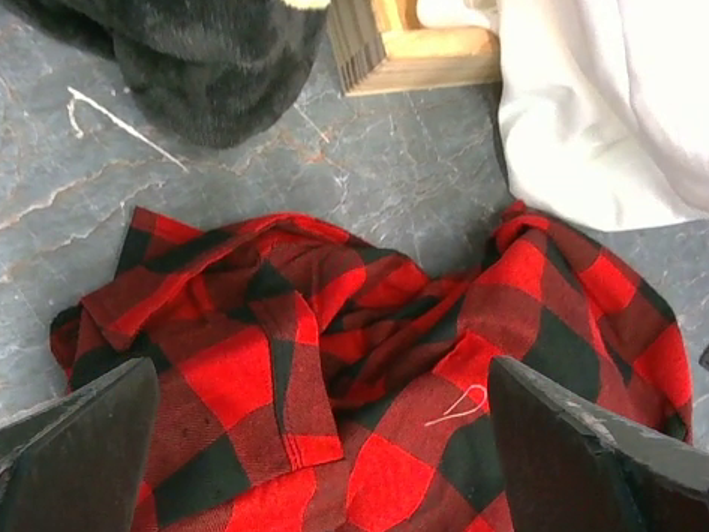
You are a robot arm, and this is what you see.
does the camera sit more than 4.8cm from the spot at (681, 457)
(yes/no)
Yes

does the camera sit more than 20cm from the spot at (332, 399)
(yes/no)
Yes

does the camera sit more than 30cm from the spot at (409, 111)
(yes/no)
Yes

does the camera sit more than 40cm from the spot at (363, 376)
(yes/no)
No

